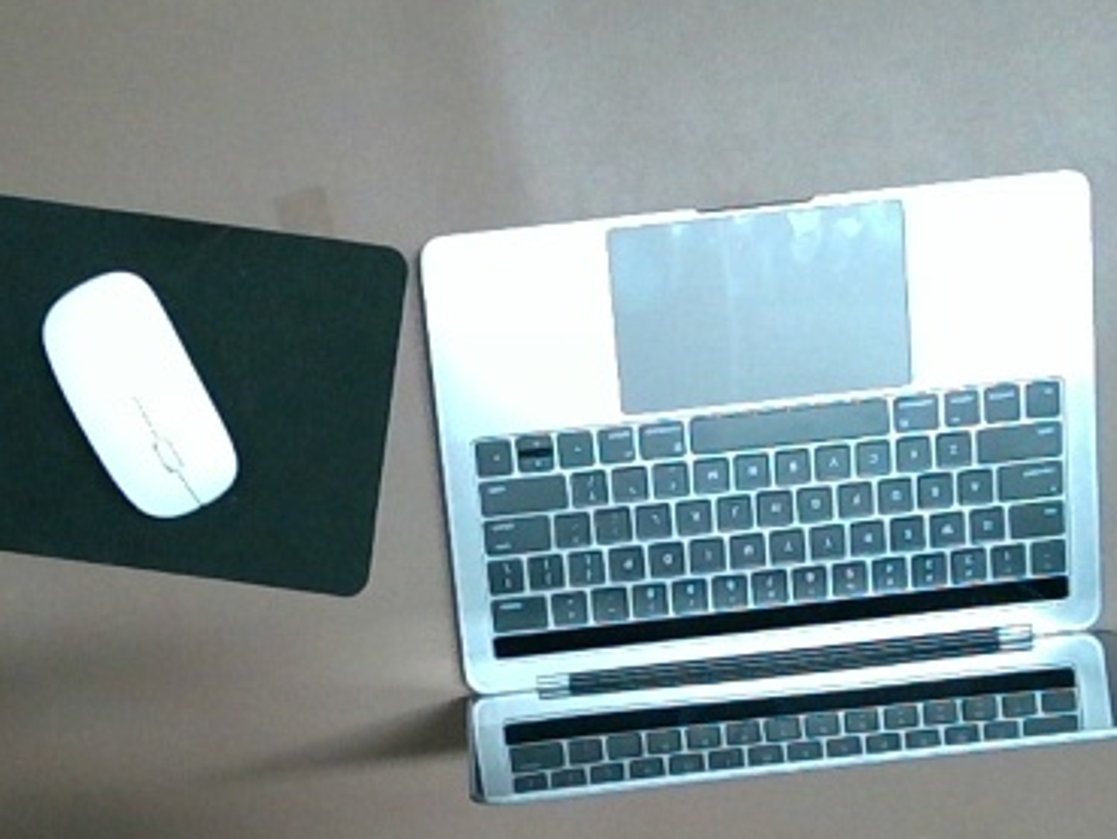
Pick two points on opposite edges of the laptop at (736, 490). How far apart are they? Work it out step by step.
Real size ≈ 30.2 cm
Endpoints: (449, 521), (1093, 452)
Size in pixels = sqrt((1093 - 449)^2 + (521 - 452)^2) = 648 px
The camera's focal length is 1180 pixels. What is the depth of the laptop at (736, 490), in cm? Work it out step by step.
Depth = focal length * real size / size in pixels = 1180 * 30.2 / 648 = 55.0 cm
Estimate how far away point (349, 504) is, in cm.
54.9
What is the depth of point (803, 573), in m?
0.550
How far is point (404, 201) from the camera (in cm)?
53.1
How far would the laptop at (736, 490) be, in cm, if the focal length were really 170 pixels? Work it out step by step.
Depth = focal length * real size / size in pixels = 170 * 30.2 / 648 = 7.9 cm
